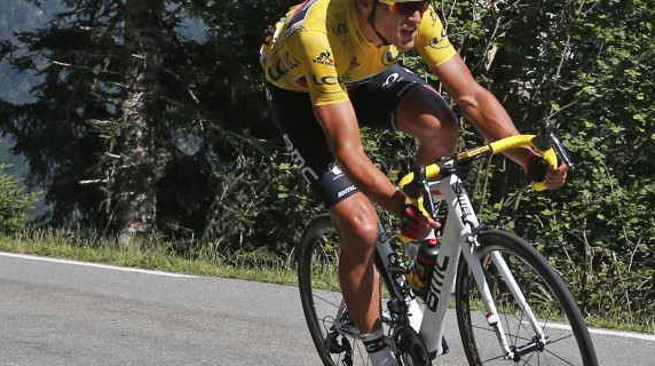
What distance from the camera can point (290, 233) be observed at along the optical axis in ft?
111

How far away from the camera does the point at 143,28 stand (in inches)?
1479

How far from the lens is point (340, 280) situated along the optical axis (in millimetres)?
9322

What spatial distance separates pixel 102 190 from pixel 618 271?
1794 cm

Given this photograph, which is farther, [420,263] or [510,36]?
[510,36]

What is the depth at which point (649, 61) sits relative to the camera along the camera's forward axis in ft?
88.7

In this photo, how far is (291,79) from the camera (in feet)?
31.5

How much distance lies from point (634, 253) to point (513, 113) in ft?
18.8

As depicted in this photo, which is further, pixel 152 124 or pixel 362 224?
pixel 152 124

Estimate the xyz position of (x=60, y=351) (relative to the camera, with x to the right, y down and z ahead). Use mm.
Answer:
(-1421, 898, 12192)

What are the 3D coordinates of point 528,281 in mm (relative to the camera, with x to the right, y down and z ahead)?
(738, 364, 8449)

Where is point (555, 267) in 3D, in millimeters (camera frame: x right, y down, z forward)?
(2388, 880, 24053)

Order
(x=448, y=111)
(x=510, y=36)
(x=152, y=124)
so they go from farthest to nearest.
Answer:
(x=152, y=124)
(x=510, y=36)
(x=448, y=111)

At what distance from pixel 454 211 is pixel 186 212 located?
109ft

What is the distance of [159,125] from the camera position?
1485 inches

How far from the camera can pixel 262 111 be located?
37.0 m

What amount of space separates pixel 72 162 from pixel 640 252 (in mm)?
19206

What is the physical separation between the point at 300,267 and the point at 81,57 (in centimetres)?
2738

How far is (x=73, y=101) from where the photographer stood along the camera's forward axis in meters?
40.5

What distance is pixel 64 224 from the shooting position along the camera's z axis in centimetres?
4247

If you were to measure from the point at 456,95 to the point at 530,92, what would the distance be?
19.2 meters

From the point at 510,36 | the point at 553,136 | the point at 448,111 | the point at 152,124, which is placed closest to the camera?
the point at 553,136

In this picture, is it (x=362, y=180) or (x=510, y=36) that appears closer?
(x=362, y=180)
